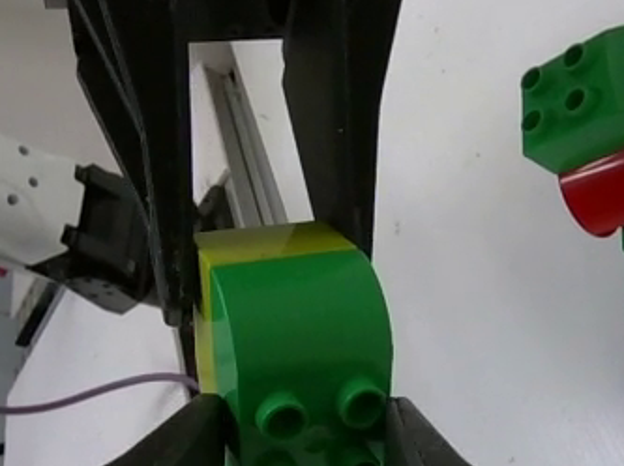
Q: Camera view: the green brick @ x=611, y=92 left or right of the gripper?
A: Hmm, right.
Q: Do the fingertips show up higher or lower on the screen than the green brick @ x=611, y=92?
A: The fingertips are lower in the frame.
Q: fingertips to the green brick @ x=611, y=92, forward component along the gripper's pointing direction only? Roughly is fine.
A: 11 cm forward.
